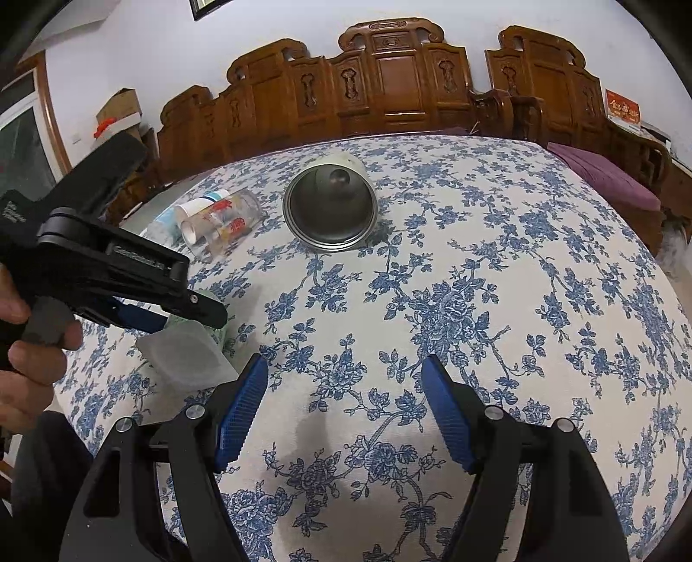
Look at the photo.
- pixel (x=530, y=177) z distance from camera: 33.6 cm
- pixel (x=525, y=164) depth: 38.3 cm
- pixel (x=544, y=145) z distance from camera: 53.7 cm
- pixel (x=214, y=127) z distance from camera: 131.9 cm
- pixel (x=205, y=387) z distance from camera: 17.5 cm
